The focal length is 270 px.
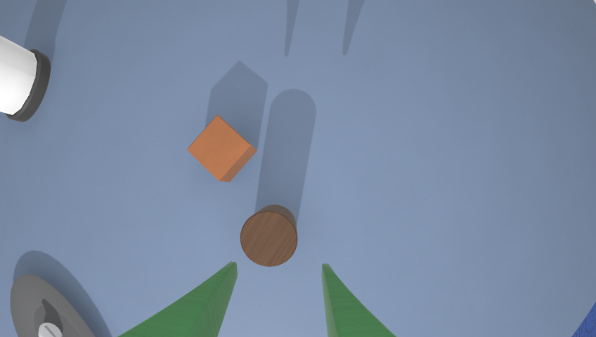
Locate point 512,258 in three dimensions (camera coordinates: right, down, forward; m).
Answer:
(0.220, 0.092, 0.203)

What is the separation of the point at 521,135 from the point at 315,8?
244 mm

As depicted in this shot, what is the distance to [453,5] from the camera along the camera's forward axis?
0.723 feet

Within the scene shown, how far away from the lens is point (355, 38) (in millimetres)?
214

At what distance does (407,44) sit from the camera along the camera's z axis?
8.45 inches

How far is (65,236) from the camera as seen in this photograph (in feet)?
0.64

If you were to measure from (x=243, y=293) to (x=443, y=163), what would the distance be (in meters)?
0.20

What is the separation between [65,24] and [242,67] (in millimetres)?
262

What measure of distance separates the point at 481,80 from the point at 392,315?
237 mm

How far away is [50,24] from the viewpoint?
21.1 centimetres

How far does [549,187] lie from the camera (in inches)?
8.24

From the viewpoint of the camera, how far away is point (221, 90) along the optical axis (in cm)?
20.8

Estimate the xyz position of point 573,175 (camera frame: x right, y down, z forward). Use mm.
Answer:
(348, 9, 212)

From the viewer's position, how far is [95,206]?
199 mm
